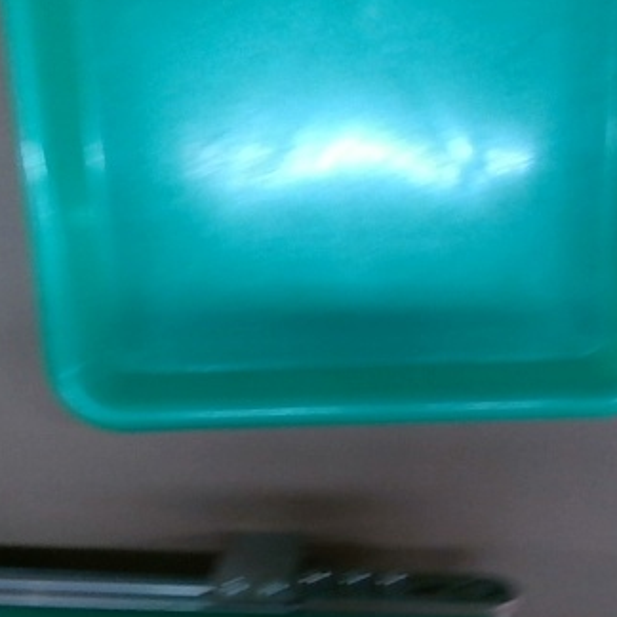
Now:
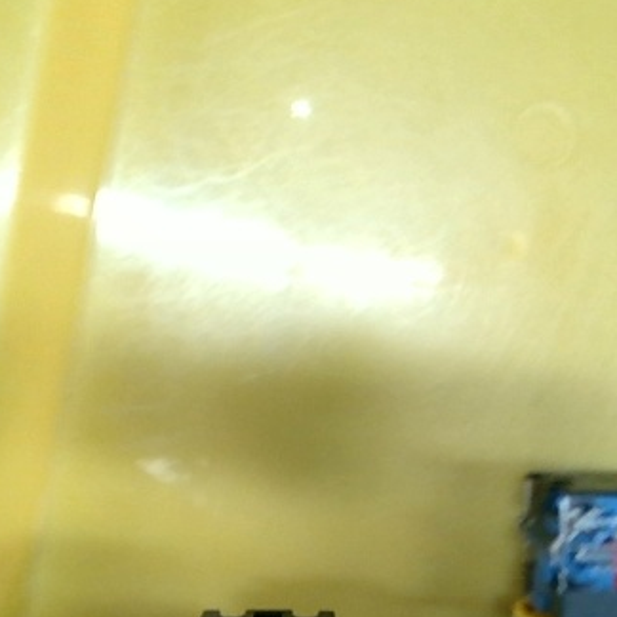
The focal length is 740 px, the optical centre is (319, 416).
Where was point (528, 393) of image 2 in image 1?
out of view
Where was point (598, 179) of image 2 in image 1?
out of view
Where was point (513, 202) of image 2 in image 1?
out of view
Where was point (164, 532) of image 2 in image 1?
out of view
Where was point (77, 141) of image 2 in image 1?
out of view
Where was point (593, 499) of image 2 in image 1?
out of view
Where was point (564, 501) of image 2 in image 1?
out of view
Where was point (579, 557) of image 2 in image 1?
out of view
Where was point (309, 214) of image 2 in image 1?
out of view
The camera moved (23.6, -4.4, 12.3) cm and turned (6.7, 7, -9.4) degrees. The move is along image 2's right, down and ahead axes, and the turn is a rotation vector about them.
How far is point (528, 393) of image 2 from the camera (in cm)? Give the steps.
In image 1: out of view, so can't triangulate
Estimated depth ≈ 19.8 cm
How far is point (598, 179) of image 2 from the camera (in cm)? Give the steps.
In image 1: out of view, so can't triangulate
Estimated depth ≈ 19.2 cm
